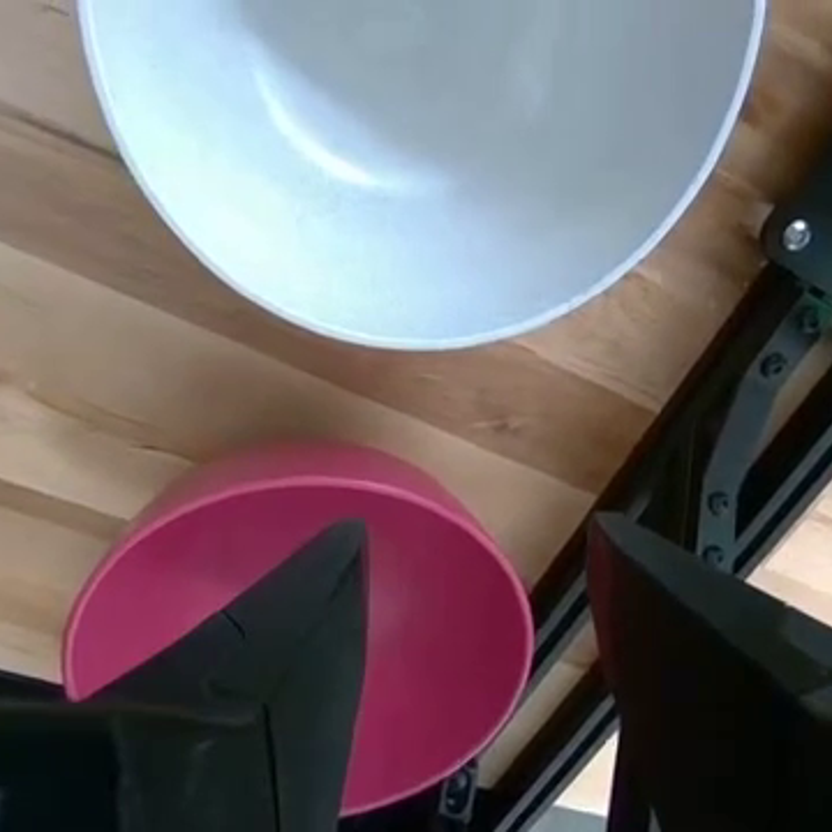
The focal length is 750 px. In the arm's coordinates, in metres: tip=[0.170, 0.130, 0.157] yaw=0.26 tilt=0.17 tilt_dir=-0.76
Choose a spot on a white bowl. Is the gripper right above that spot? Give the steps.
White bowl: pixel (419, 162)
Going straight down, the gripper lands at: (418, 292)
Gap right in the image ≈ 0.006 m
Gap up in the image ≈ 0.023 m
Image right, in the arm's axes = (cos(yaw), sin(yaw)) = (cos(0.26), sin(0.26)) = (0.966, 0.257)
Image up, in the arm's axes = (-sin(yaw), cos(yaw)) = (-0.257, 0.966)
Move = gap right * image right + gap up * image up = 0.006 * (0.966, 0.257) + 0.023 * (-0.257, 0.966) = (0.000, 0.024) m
Goal = tip + move = (0.170, 0.130) + (0.000, 0.024) = (0.170, 0.154) m
Length of the move = sqrt(0.000^2 + 0.024^2) = 0.024 m
Lined up (within 0.02 m)? 0.024 >= 0.02, so no
